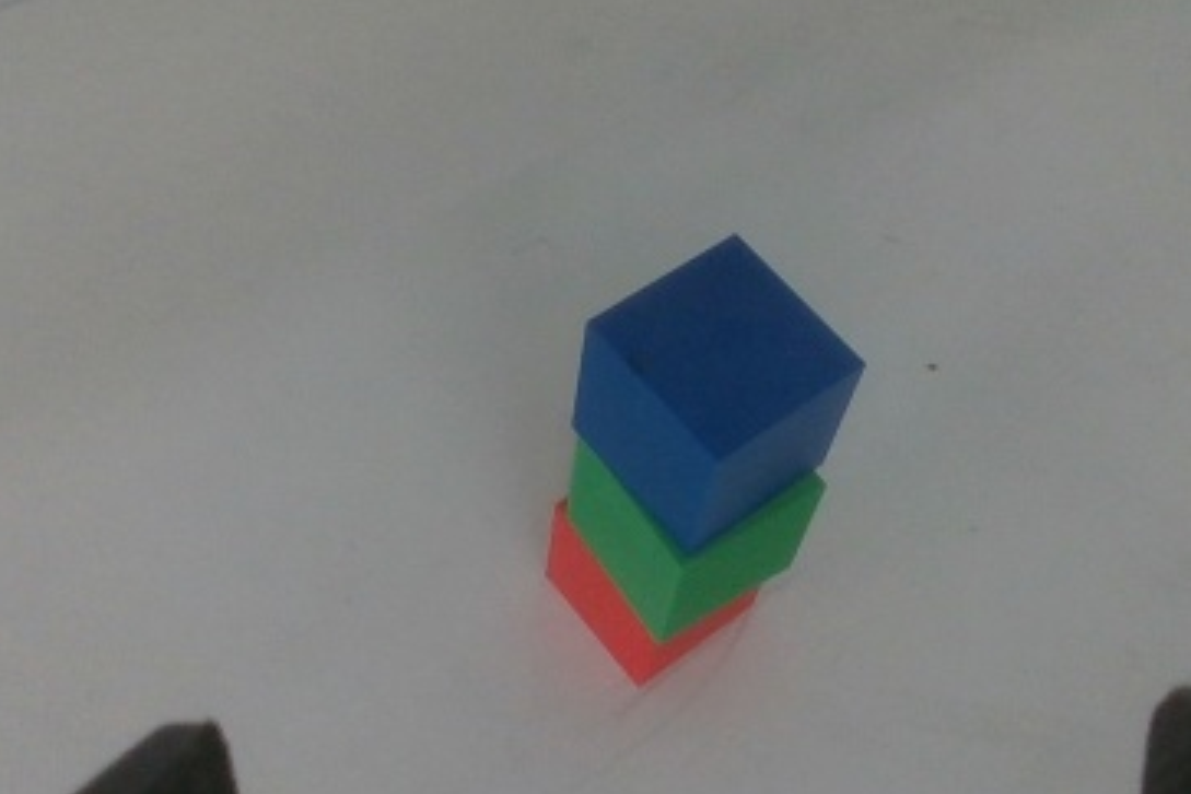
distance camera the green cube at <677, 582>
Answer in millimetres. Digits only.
414
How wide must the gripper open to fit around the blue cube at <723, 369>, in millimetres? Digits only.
69
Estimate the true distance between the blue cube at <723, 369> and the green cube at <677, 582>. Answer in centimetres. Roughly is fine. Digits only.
7
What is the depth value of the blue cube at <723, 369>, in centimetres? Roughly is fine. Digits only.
38
